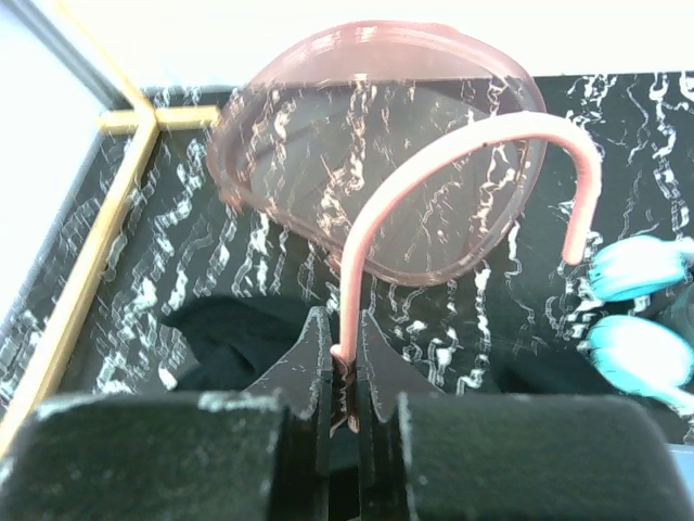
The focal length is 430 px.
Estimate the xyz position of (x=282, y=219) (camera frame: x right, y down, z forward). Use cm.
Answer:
(-8.4, -5.5, 51.9)

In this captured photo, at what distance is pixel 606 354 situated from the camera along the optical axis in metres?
0.420

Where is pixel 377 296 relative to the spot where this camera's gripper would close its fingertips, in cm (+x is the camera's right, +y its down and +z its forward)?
(3.6, 2.2, 40.7)

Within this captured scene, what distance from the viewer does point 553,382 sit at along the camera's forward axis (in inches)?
18.48

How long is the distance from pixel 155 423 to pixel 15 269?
0.851m

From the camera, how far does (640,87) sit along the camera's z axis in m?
0.605

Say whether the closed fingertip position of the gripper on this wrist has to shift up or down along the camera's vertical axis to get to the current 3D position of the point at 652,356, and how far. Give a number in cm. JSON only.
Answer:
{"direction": "down", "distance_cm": 6.7}

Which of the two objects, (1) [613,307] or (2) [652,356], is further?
(1) [613,307]

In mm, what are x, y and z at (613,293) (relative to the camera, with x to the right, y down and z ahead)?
(280, 30, 450)

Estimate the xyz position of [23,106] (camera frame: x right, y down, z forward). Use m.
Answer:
(-0.541, -0.261, 0.692)

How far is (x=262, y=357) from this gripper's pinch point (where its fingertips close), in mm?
373

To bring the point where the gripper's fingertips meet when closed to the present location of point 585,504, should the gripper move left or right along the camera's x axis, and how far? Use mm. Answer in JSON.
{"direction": "right", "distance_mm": 18}

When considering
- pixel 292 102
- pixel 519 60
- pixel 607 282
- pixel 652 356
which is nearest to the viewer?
pixel 652 356

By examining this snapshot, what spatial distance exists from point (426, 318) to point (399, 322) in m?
0.034

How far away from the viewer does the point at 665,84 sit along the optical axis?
1.965ft

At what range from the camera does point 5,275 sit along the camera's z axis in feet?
2.227

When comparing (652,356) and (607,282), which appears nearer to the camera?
(652,356)

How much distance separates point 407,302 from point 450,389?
0.388ft

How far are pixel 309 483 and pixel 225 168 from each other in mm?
560

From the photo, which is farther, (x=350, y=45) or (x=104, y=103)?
(x=104, y=103)

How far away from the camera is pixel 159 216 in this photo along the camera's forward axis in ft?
2.265

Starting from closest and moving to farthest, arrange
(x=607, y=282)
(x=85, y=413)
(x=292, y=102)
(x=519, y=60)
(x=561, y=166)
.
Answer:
(x=85, y=413)
(x=607, y=282)
(x=561, y=166)
(x=519, y=60)
(x=292, y=102)

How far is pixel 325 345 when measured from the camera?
4.34 inches

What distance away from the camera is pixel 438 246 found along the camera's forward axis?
56.6cm

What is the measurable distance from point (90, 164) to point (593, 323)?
0.856 meters

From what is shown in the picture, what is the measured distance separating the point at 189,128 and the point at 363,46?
346mm

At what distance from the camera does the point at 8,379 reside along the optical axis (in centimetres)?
62.0
